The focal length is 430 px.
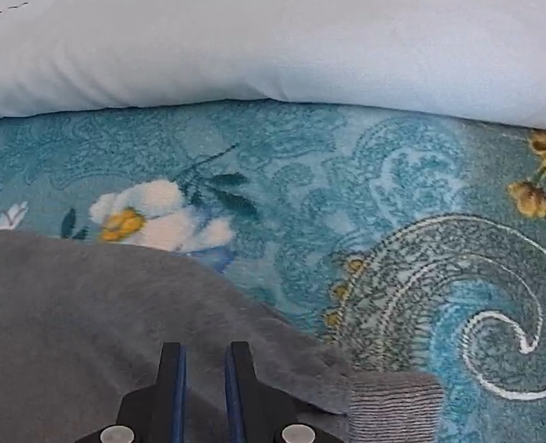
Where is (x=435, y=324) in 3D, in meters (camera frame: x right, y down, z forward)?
(0.082, 0.049, 0.195)

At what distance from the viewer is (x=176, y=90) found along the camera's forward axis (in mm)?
270

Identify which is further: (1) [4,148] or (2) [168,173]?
(1) [4,148]

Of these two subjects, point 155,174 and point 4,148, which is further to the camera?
point 4,148

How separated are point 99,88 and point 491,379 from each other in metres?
0.30

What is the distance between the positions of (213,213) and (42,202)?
0.429 ft

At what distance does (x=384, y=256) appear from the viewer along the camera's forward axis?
0.707 ft

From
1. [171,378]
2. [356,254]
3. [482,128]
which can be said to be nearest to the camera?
[171,378]

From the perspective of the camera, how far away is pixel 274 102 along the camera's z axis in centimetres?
27.6

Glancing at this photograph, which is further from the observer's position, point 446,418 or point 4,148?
point 4,148

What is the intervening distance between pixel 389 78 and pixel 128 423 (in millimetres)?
229

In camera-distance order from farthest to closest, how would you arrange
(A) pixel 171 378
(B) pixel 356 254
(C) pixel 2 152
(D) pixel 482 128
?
(C) pixel 2 152, (D) pixel 482 128, (B) pixel 356 254, (A) pixel 171 378

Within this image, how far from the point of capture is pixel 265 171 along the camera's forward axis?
25.0 centimetres

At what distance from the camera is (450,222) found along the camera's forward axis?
219 millimetres

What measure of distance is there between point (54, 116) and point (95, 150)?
0.229 ft

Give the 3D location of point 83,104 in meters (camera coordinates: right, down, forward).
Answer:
(-0.139, -0.091, 0.288)

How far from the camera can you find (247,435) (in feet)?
0.25

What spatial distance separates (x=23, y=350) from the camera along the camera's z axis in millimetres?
158

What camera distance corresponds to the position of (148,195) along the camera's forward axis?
25.5 centimetres

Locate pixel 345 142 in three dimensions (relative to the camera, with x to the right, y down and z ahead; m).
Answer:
(0.044, -0.047, 0.252)

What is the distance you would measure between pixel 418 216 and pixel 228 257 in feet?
0.35

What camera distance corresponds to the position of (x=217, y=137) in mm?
269

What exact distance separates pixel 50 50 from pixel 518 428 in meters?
0.39
